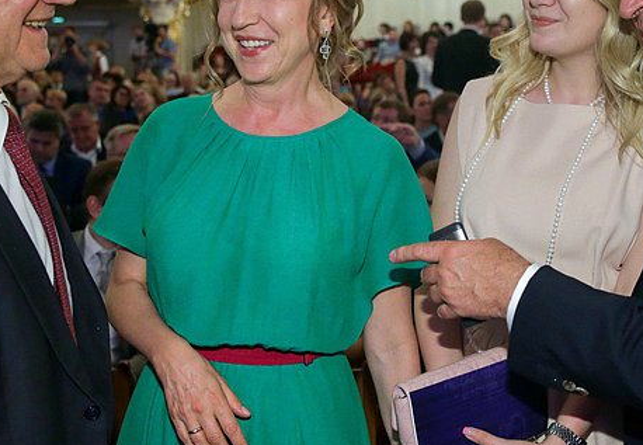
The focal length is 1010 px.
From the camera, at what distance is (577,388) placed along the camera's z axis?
1.56m

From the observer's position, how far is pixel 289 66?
6.81ft

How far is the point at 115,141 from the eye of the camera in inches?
213

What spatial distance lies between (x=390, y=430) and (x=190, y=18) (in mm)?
17324

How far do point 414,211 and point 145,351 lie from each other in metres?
0.61

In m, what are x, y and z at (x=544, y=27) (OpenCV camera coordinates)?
(0.49, -0.43, 2.21)

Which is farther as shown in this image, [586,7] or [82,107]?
[82,107]

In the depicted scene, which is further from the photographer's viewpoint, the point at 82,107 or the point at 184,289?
the point at 82,107

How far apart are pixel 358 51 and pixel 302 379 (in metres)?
0.73

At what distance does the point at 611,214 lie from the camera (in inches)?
84.3

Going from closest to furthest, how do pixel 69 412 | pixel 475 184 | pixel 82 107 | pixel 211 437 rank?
1. pixel 69 412
2. pixel 211 437
3. pixel 475 184
4. pixel 82 107

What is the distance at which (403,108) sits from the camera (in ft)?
22.1

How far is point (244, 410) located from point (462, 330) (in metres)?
0.59

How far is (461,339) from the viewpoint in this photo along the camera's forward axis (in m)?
2.29

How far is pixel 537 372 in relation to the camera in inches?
61.6

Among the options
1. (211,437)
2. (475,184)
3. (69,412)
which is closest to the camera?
(69,412)

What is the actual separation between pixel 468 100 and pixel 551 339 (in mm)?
1000

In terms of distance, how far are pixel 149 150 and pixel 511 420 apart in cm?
91

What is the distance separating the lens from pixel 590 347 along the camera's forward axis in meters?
1.48

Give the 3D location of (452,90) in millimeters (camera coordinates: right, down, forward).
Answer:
(957, -962, 7318)

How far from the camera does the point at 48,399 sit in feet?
4.80

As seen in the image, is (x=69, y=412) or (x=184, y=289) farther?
(x=184, y=289)

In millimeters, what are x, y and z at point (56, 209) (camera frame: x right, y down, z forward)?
(-466, -23, 1806)
